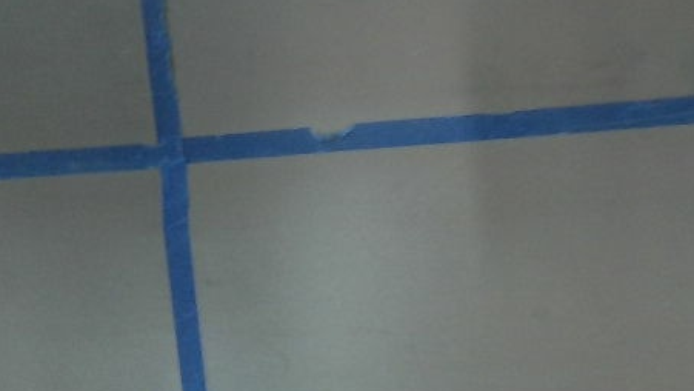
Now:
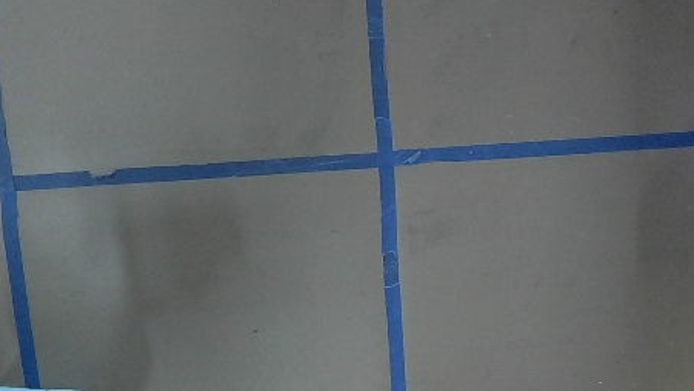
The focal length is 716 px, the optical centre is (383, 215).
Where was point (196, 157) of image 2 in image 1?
[495, 99]
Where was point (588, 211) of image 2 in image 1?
out of view
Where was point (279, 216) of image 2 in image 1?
[638, 203]
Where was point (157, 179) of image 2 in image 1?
[426, 138]
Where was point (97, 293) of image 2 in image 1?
[317, 332]
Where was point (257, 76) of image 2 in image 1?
out of view
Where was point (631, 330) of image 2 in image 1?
out of view
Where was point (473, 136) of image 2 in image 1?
out of view
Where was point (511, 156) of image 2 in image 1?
out of view
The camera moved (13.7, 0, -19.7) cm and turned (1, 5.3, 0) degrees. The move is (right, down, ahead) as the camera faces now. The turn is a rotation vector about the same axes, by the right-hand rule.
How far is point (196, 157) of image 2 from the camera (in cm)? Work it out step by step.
In image 1: (495, 99)
Lens distortion: small
Corrected for the turn = (495, 99) rotated by (-1, -5.3, 0) degrees = (428, 113)
Parallax in x = 428 − 196 = 232 px
Pixels from centre = 428 − 383 = 45 px
Depth = (focal length × move right − pixels from centre × move ahead) ÷ parallax = (716 × 13.7 − 45 × (-19.7)) ÷ 232 = (9809.2 − (-886.5)) ÷ 232 = 10695.7 ÷ 232 = 46.1 cm
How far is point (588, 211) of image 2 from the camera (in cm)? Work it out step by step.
In image 1: out of view, so can't triangulate
Depth by eye ≈ 47.2 cm
